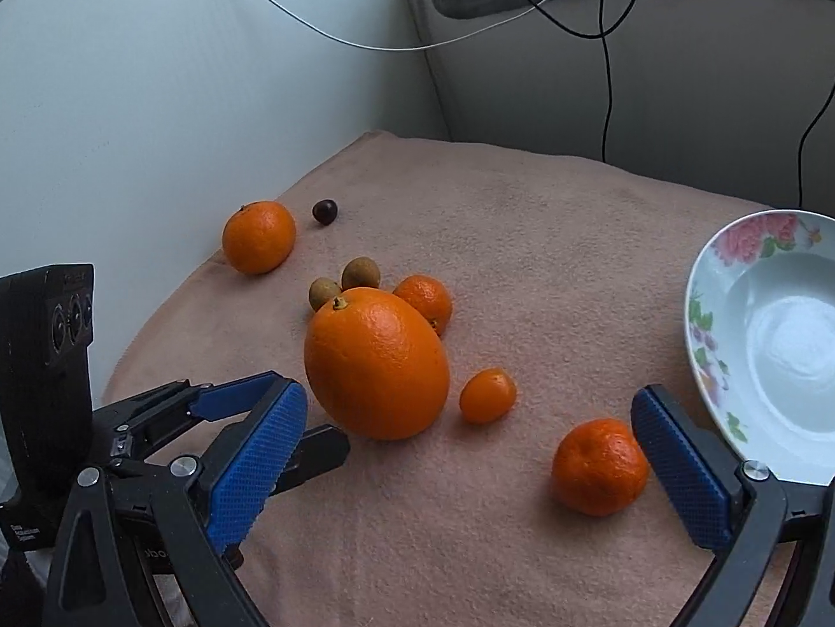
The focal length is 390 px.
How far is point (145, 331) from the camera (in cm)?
29.2
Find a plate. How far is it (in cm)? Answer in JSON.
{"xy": [713, 317], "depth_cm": 16.5}
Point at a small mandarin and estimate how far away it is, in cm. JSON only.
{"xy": [599, 467], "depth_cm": 12.7}
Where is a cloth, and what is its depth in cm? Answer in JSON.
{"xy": [464, 572], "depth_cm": 13.1}
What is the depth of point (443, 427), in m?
0.187
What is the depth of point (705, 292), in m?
0.171
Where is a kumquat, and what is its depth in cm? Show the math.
Position in the image: (488, 394)
Endpoints: (460, 410), (515, 382)
Apparent size = sqrt((515 - 460)^2 + (410 - 382)^2) = 62 px
Physical size: about 2.9 cm
Distance = focal length * physical size / apparent size = 390 * 2.9 / 62 = 18.2 cm
